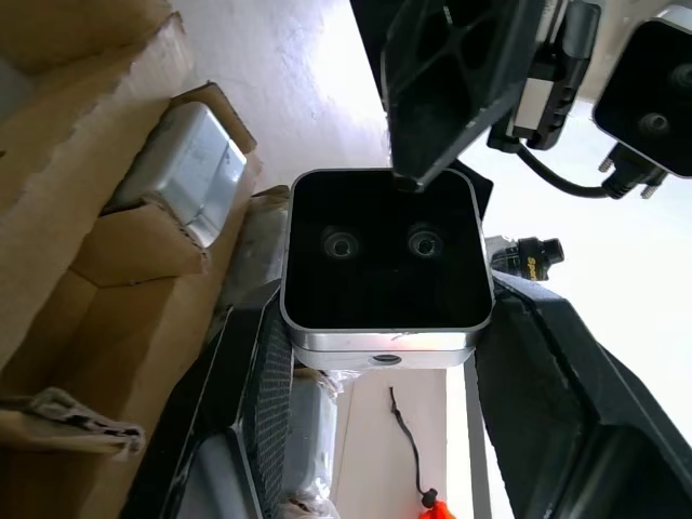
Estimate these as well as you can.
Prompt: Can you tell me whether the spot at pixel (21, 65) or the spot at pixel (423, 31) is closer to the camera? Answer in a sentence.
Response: That would be the spot at pixel (423, 31).

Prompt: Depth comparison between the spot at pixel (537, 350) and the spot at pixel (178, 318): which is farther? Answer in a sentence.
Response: The more distant is the spot at pixel (178, 318).

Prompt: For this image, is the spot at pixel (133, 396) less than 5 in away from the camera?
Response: Yes

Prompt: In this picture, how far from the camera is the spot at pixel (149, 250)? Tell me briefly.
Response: About 4.1 in from the camera.

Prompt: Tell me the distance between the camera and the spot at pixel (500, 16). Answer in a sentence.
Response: The spot at pixel (500, 16) sits about 2.5 in away.

